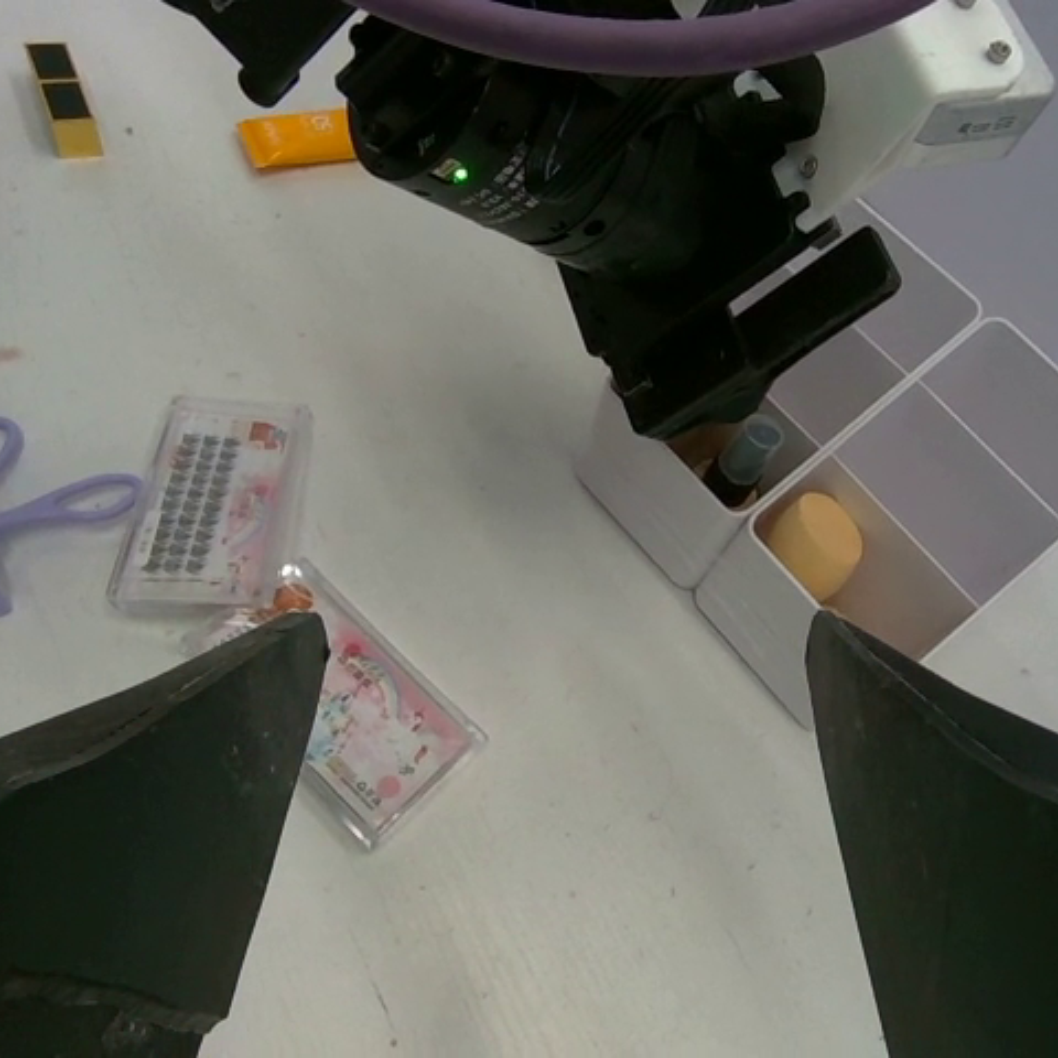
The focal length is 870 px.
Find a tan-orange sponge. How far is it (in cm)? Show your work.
Location: (812, 538)
Edges: (784, 509), (849, 575)
Apparent size = sqrt((849 - 784)^2 + (575 - 509)^2) = 93 px
Real size ≈ 4.0 cm
Depth = focal length * real size / apparent size = 870 * 4.0 / 93 = 37.4 cm
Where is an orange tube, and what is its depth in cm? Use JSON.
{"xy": [300, 142], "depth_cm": 52.2}
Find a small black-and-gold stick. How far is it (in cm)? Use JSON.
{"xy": [54, 98], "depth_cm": 47.8}
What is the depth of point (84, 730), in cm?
9.2
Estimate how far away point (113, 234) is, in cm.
46.5
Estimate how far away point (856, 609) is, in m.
0.411
